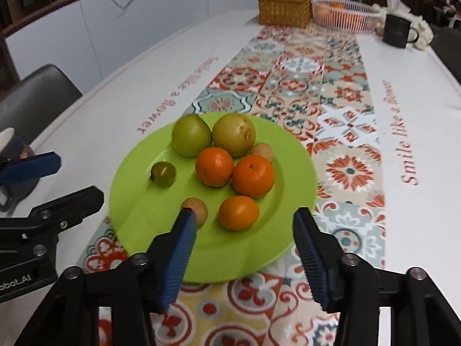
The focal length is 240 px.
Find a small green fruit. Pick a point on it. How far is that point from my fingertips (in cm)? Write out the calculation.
Where the fingertips would meet: pixel (246, 214), depth: about 12.9 cm
Small green fruit: pixel (164, 173), depth: about 23.7 cm
Ahead = object depth - fingertip depth = 23.7 - 12.9 = 10.8 cm
Right of the fingertips: about -8.4 cm
Down from the fingertips: about -1.1 cm
Distance = sqrt(ahead^2 + right^2 + down^2) = sqrt(10.8^2 + (-8.4)^2 + (-1.1)^2) = 13.7 cm
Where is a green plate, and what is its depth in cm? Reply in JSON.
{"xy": [273, 255], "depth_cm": 17.6}
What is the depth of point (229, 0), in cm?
163.0
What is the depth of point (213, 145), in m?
0.28
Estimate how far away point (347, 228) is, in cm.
20.7
